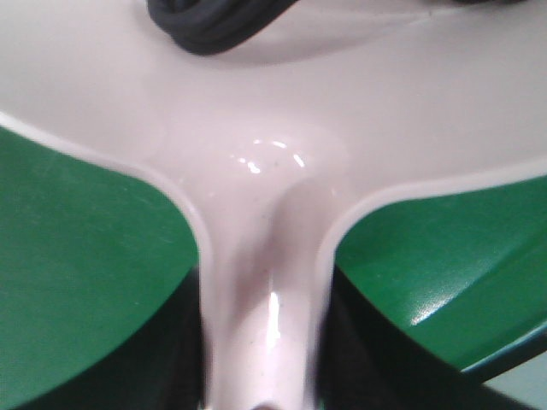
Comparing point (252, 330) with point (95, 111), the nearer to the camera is point (252, 330).
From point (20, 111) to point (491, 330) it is 218 millimeters.
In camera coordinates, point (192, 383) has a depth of 64 millimeters.
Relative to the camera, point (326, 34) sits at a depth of 128 millimeters.
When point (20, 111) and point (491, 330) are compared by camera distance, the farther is point (491, 330).
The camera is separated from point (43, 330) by 251 millimeters.
